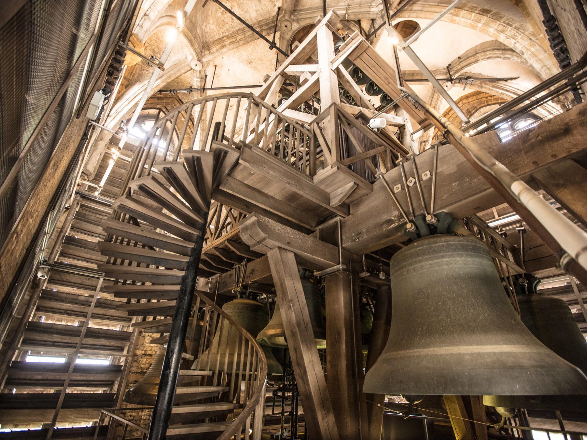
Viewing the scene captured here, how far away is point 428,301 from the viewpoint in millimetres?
2029

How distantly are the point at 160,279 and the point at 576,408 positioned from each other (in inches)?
175

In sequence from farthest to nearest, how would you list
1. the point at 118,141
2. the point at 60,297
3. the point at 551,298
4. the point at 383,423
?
1. the point at 118,141
2. the point at 60,297
3. the point at 383,423
4. the point at 551,298

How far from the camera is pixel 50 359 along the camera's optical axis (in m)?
7.63

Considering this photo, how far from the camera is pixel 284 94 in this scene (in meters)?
9.79

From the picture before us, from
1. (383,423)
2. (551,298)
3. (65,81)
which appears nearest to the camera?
(65,81)

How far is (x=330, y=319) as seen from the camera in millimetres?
3206

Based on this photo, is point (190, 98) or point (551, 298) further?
point (190, 98)

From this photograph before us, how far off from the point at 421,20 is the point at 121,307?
10.5 meters

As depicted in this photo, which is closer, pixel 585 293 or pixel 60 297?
pixel 585 293

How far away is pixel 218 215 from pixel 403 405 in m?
4.29

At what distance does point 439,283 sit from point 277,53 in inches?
396

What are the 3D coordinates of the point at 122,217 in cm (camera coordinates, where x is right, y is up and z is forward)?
(-263, 4, 474)

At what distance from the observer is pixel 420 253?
2.20 metres

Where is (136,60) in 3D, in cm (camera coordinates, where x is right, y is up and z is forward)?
(-374, 382, 736)

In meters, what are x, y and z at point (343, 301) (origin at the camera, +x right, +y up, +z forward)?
(0.55, -0.89, 3.22)

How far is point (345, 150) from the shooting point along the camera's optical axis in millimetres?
3667

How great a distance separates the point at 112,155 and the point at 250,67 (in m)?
5.91

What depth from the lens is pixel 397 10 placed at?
762cm

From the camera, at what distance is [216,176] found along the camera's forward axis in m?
3.31

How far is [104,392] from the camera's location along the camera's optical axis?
770cm

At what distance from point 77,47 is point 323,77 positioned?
12.7 feet

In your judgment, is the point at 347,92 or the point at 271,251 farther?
the point at 347,92
